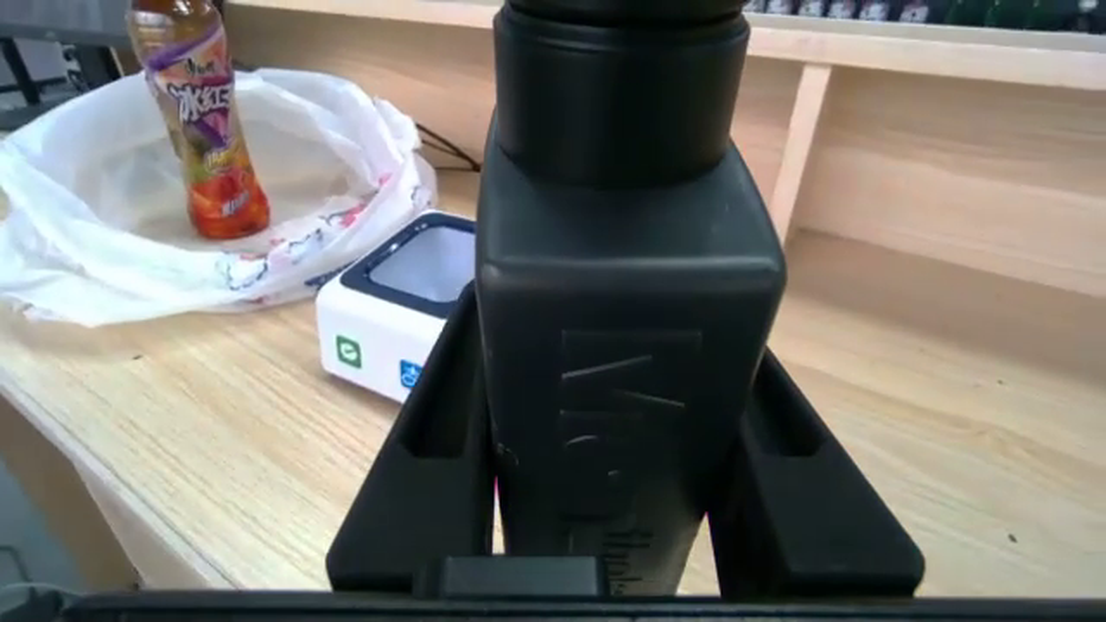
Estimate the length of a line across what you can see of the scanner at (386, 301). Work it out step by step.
Actual size ~ 12.2 cm
Opposite edges: (345, 379), (434, 213)
Size in pixels = sqrt((434 - 345)**2 + (379 - 213)**2) = 188 px
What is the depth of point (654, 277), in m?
0.060
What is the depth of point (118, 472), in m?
0.288
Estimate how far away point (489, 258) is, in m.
0.061
